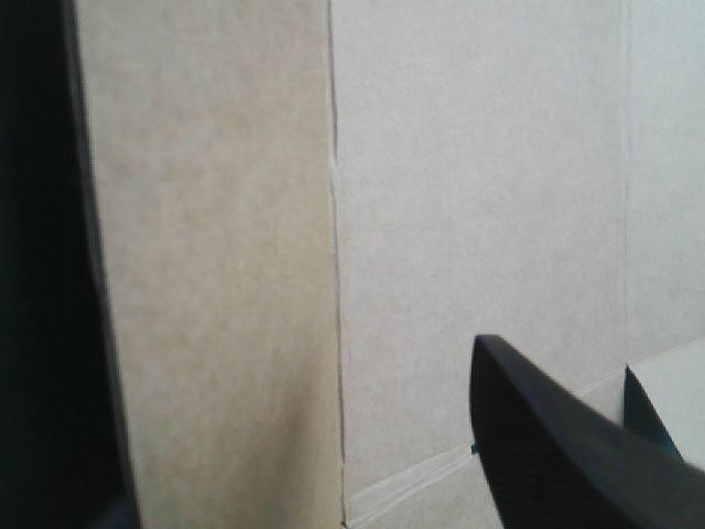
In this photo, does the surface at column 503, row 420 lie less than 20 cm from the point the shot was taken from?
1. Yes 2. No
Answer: 1
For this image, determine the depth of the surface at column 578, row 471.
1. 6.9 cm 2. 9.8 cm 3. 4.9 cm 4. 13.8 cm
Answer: 1
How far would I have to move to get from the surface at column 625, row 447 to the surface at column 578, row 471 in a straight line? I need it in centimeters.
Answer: 1.0 cm
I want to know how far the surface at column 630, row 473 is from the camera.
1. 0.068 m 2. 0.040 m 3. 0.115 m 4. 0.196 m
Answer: 1
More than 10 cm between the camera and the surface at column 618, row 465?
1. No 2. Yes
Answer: 1
